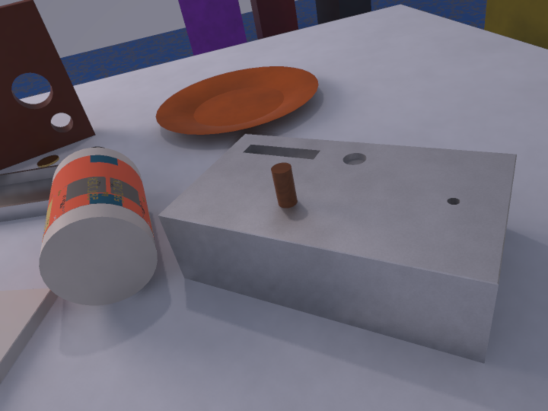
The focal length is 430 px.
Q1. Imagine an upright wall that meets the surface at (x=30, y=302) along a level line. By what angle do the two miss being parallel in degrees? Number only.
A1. 90

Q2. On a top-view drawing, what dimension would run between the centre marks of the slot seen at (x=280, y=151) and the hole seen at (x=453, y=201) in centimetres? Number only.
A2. 11.7

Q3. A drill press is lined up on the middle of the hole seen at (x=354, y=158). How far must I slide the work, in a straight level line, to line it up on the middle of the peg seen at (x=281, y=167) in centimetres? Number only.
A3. 5.5

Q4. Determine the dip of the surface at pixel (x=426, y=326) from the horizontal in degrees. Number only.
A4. 90

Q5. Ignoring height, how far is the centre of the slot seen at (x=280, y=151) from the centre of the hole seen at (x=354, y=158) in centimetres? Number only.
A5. 5.2

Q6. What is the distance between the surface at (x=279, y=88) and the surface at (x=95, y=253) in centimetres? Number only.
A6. 33.3

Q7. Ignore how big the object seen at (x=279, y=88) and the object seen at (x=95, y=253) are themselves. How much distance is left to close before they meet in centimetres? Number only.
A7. 8.0

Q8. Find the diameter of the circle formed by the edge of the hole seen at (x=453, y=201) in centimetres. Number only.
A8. 0.6

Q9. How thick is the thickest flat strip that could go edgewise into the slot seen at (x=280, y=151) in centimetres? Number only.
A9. 1.2

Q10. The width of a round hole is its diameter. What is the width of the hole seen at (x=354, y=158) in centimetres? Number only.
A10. 1.4

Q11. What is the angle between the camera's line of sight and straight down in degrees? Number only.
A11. 55

